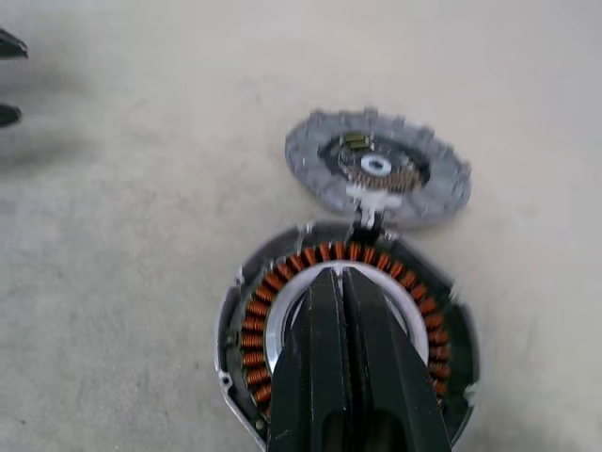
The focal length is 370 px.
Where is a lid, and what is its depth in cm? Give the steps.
Position in the image: (377, 169)
Edges: (286, 145), (470, 187)
Apparent size = √((470 - 286)² + (187 - 145)²) = 189 px
Actual size ≈ 8.5 cm
Distance from the camera = focal length · actual size / apparent size = 370 · 8.5 / 189 = 16.6 cm
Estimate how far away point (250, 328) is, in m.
0.10
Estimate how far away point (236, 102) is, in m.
0.20
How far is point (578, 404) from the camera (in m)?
0.13
